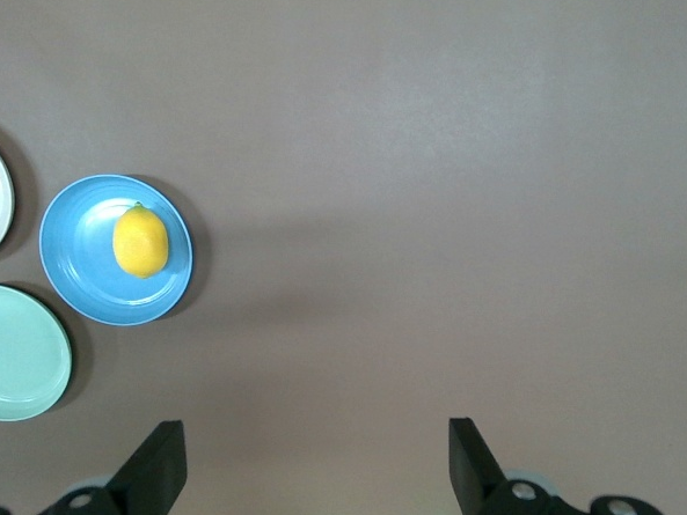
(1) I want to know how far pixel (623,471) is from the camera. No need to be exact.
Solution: Looks like 637 mm.
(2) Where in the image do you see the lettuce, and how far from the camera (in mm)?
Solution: I can't find the lettuce in this picture.
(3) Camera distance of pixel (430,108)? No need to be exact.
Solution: Roughly 551 mm.
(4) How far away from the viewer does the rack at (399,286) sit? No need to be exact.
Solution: There isn't a rack in this view.
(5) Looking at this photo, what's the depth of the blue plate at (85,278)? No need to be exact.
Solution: 600 mm, roughly.
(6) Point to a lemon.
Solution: (140,240)
